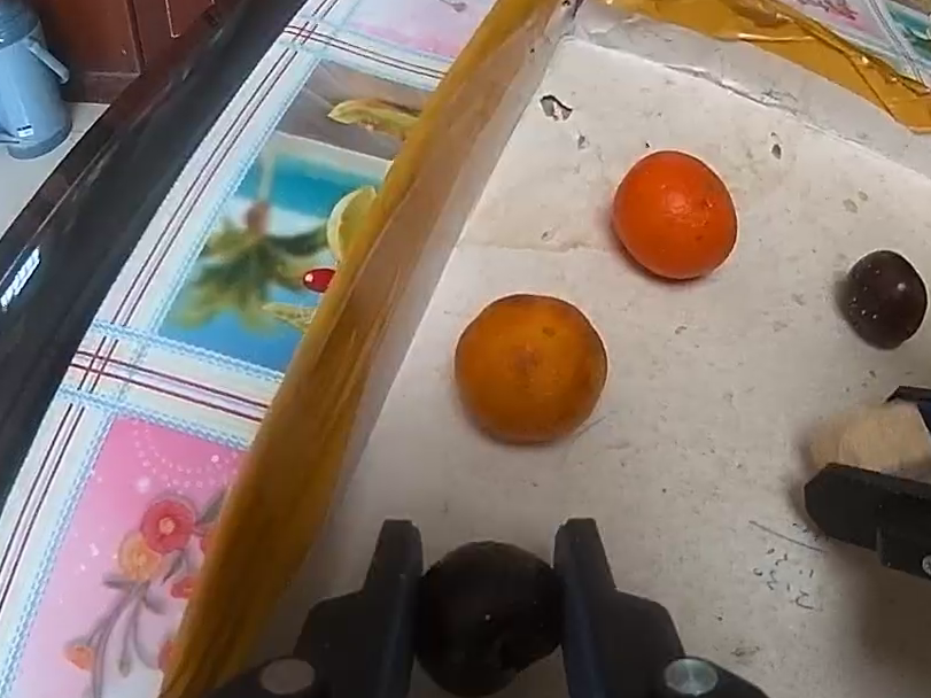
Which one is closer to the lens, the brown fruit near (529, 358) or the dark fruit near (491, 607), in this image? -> the dark fruit
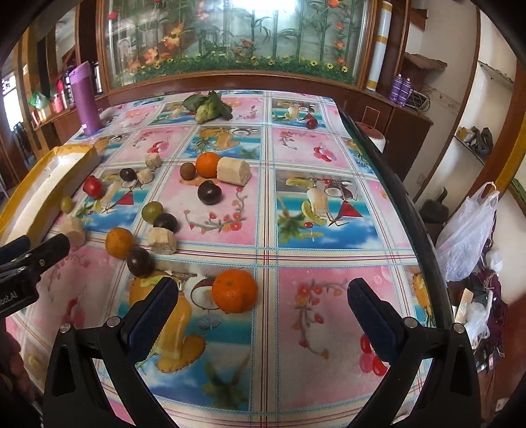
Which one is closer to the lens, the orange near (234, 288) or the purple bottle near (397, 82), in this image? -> the orange
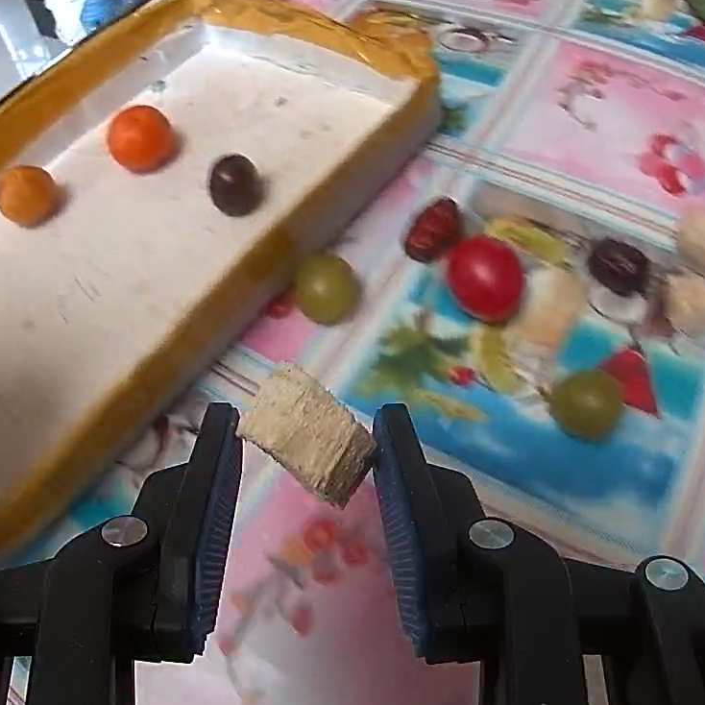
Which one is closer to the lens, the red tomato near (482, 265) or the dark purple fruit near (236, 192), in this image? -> the red tomato
